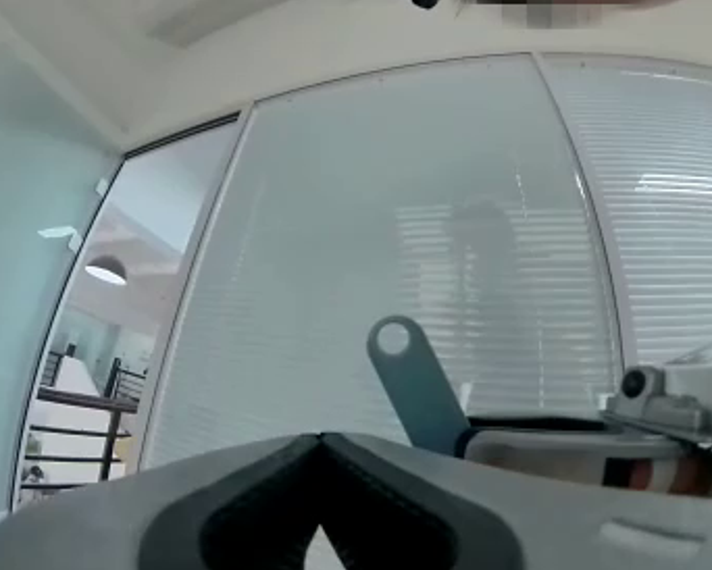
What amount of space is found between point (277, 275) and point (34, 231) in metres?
1.29

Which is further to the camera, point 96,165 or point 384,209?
point 96,165

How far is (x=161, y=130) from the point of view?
1.36 meters

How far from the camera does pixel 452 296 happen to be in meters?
0.67

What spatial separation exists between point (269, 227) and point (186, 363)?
1.486 feet

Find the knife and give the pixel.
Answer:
(413, 381)

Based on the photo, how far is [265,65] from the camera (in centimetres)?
131.4

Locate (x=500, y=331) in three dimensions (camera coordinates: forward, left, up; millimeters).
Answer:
(619, -297, -95)

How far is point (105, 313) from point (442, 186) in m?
3.29

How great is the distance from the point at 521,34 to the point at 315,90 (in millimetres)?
836

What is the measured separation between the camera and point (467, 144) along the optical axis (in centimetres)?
82.3

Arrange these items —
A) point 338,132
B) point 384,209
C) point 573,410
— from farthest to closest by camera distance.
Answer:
1. point 338,132
2. point 384,209
3. point 573,410

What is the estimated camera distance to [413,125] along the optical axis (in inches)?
35.49

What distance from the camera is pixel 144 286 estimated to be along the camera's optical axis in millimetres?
2754

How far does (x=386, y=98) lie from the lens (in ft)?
3.24

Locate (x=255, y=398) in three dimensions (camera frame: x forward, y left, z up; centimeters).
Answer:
(68.6, 23.3, -26.8)

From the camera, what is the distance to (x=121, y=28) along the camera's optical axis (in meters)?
1.37

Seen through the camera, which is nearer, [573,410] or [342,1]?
[573,410]
